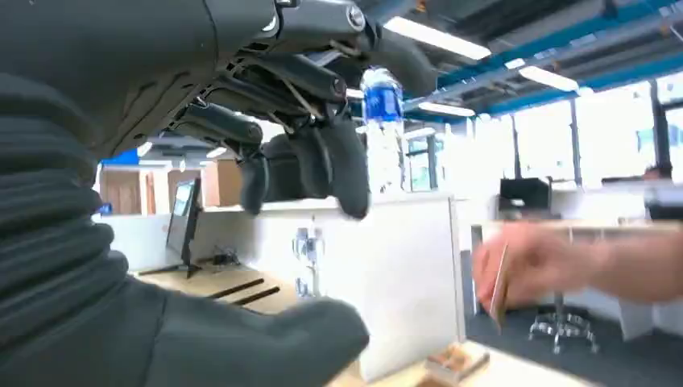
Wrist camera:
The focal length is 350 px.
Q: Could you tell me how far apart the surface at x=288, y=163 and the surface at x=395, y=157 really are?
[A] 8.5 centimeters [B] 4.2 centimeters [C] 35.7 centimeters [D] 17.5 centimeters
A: D
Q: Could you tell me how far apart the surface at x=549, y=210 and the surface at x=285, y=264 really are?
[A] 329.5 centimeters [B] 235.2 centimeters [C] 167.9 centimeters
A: B
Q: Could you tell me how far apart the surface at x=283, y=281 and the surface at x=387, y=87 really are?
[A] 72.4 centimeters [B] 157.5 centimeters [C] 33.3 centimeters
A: A
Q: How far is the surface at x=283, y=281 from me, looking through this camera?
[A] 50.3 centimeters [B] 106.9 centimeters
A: B
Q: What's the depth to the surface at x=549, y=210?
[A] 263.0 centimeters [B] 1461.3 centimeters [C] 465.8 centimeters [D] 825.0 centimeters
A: A
